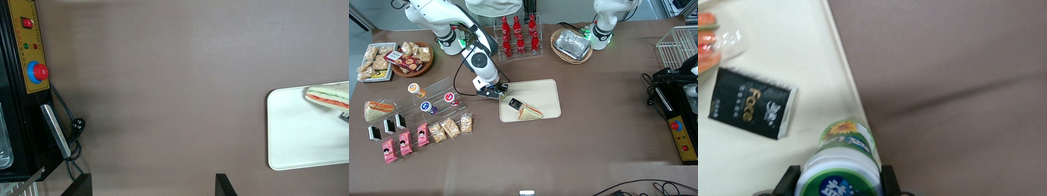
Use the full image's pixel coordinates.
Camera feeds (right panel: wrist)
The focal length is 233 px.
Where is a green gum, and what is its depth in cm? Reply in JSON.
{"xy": [843, 175], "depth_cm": 12.7}
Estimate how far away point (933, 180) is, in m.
0.256
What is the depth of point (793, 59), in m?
0.236
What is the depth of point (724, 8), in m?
0.230
